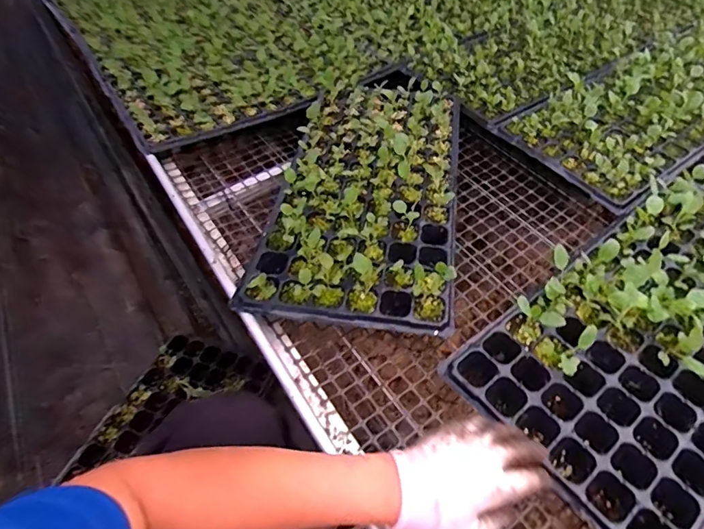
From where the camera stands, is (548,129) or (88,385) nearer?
(548,129)

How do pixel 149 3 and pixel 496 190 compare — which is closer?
pixel 496 190

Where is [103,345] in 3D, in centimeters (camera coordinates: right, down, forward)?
(-56.7, 18.2, 112.6)

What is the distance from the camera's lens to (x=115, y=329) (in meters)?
1.13

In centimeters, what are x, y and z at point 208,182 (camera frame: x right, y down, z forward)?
(-24.0, -14.2, 79.8)

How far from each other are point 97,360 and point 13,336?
254 mm

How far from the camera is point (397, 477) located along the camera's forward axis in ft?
1.32

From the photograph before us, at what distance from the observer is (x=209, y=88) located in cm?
90.9

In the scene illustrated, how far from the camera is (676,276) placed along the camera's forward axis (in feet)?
1.90

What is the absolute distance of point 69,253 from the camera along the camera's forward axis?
4.155ft

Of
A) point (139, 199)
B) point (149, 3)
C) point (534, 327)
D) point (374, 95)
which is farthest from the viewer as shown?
point (139, 199)

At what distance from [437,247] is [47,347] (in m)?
1.00

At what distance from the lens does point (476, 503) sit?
0.38 m

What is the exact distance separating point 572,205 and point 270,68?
0.65 meters

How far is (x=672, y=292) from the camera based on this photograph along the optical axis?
0.54 metres

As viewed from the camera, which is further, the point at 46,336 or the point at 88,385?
the point at 46,336

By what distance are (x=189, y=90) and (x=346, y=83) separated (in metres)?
0.30

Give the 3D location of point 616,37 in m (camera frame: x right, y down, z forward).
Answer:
(0.586, -0.502, 0.929)

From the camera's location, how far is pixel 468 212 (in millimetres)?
731

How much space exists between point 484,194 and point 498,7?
597 mm

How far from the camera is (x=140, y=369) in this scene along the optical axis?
1030mm

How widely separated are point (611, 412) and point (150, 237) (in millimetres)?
1160

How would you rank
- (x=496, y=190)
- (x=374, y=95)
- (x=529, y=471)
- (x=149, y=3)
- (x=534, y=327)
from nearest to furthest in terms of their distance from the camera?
1. (x=529, y=471)
2. (x=534, y=327)
3. (x=496, y=190)
4. (x=374, y=95)
5. (x=149, y=3)
